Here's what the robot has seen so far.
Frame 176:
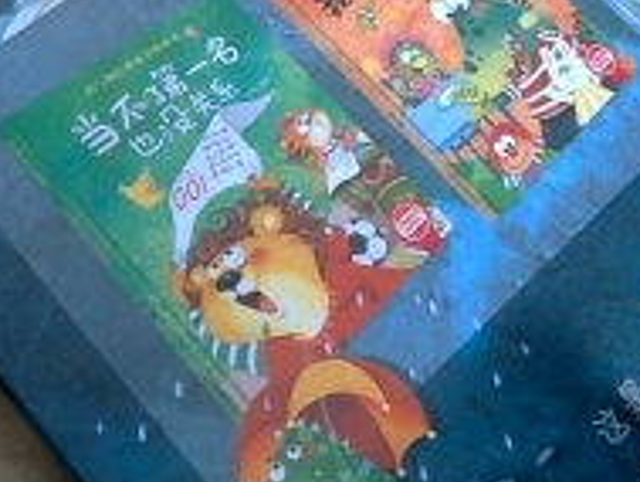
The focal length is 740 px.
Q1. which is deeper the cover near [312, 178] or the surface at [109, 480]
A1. The cover near [312, 178]

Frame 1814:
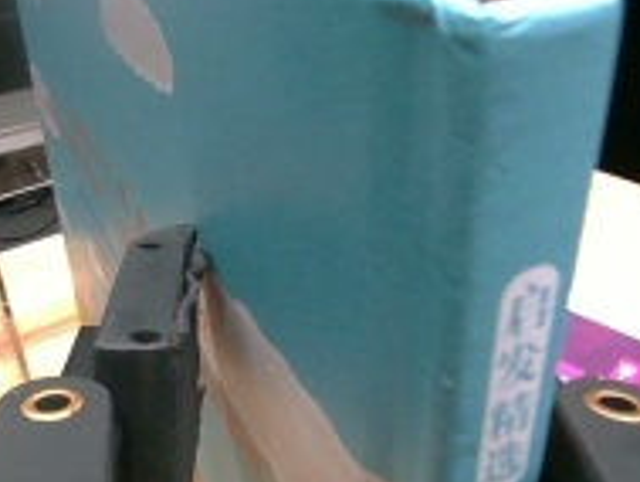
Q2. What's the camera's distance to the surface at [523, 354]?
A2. 6.0 centimeters

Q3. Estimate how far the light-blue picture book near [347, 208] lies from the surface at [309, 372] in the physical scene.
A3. 2.2 centimeters

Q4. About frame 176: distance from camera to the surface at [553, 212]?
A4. 11.0 centimeters

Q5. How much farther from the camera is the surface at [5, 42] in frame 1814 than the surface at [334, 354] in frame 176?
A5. 174.3 centimeters

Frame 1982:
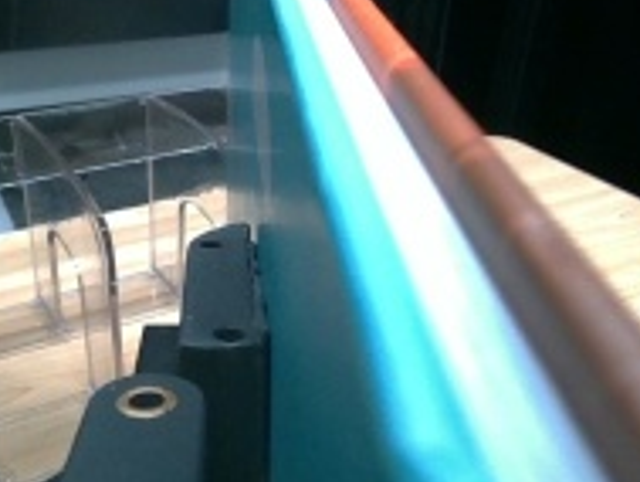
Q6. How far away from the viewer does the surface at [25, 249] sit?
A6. 49.4 centimeters

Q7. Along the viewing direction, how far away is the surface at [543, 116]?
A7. 170.3 centimeters

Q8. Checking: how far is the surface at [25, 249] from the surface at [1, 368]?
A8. 12.8 centimeters

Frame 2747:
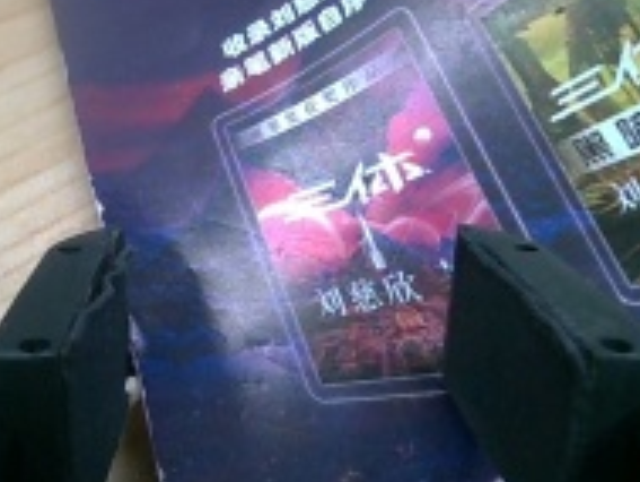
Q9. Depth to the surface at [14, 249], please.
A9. 12.2 centimeters

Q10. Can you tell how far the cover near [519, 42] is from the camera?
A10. 11.4 centimeters

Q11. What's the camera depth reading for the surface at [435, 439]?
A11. 9.5 centimeters

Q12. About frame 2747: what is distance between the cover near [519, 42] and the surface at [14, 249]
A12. 8.8 centimeters

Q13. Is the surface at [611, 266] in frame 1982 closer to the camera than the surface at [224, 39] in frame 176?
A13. No

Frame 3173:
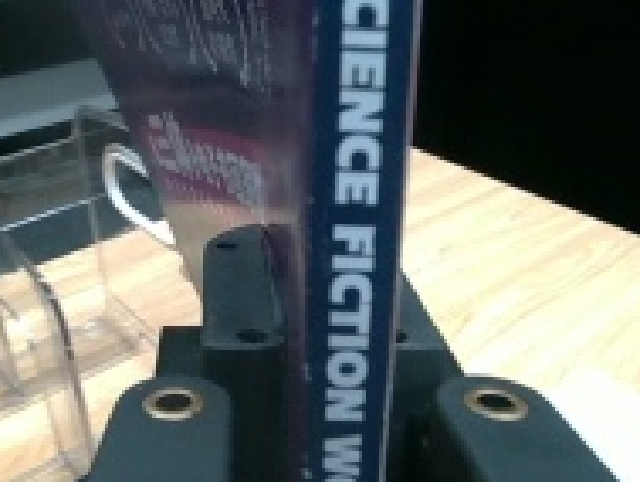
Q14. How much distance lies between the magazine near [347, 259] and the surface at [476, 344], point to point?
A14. 39.6 centimeters

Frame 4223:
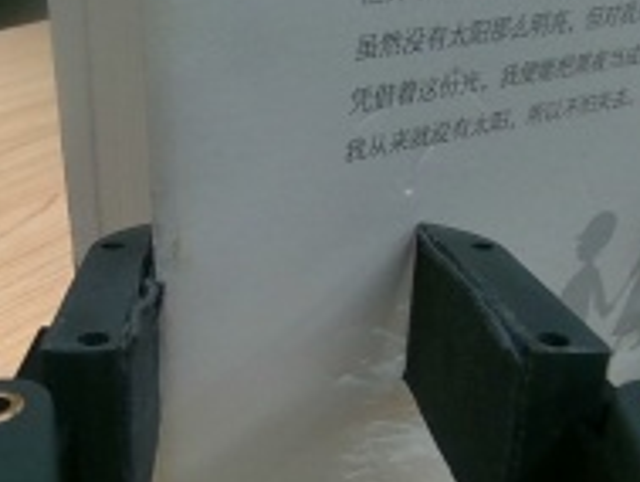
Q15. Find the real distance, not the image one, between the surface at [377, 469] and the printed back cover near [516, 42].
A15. 6.9 centimeters

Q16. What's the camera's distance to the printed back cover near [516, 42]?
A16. 9.8 centimeters

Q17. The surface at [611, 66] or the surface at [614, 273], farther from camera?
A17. The surface at [614, 273]

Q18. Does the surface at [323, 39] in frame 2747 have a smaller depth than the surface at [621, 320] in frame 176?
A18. No

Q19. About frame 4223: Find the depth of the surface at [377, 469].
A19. 12.3 centimeters

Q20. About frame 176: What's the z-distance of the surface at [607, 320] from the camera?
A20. 10.5 centimeters

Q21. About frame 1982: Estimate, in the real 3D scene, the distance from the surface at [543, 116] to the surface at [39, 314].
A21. 146.6 centimeters

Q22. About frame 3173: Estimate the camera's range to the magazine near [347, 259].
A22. 6.2 centimeters

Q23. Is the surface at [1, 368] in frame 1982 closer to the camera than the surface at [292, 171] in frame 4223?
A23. No

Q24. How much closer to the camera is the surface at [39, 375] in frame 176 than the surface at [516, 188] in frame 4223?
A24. 2.8 centimeters

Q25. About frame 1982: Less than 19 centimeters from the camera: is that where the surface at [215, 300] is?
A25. Yes

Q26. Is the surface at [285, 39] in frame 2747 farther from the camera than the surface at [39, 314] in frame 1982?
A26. No

